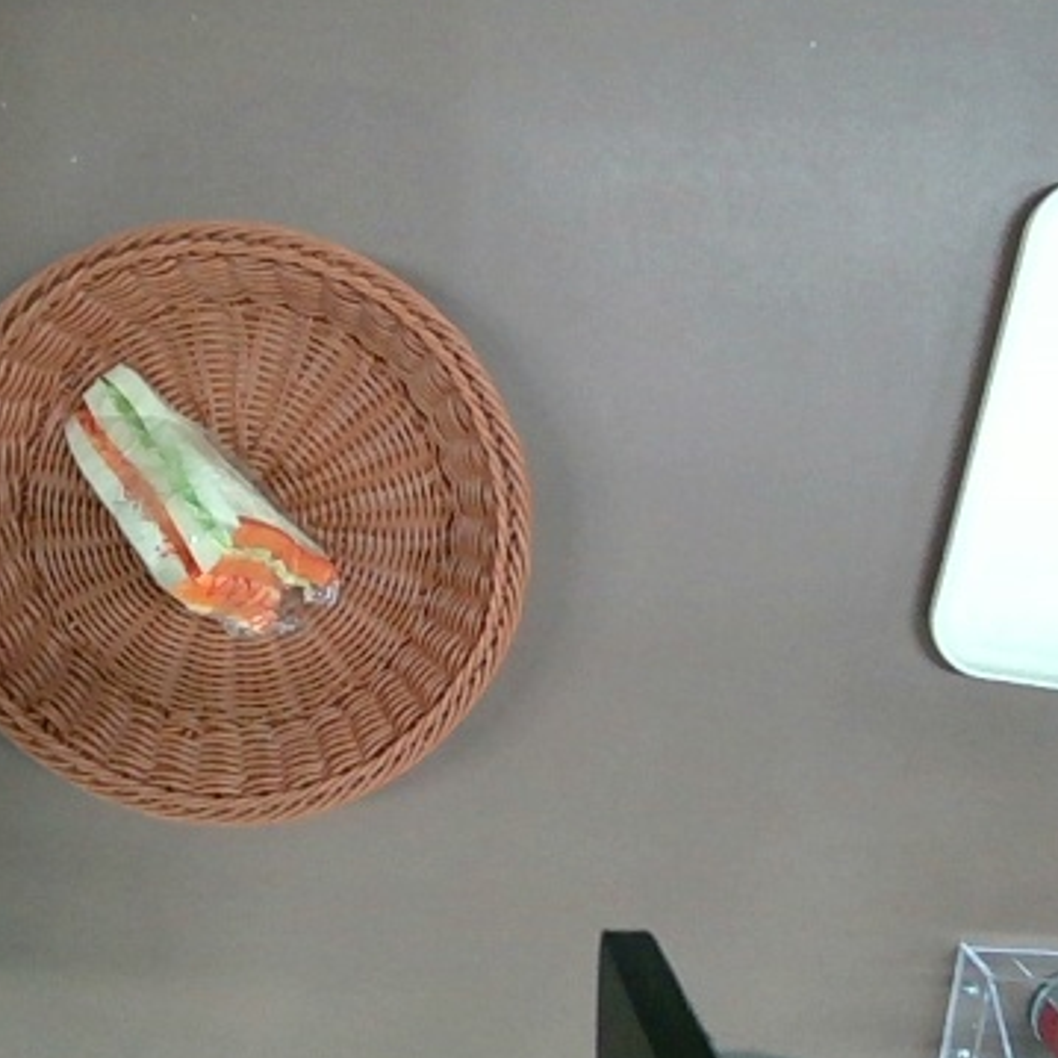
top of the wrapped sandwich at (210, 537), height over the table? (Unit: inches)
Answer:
2.8 inches
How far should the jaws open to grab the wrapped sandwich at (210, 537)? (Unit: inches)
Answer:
2.5 inches
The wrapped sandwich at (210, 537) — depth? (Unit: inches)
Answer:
20.9 inches
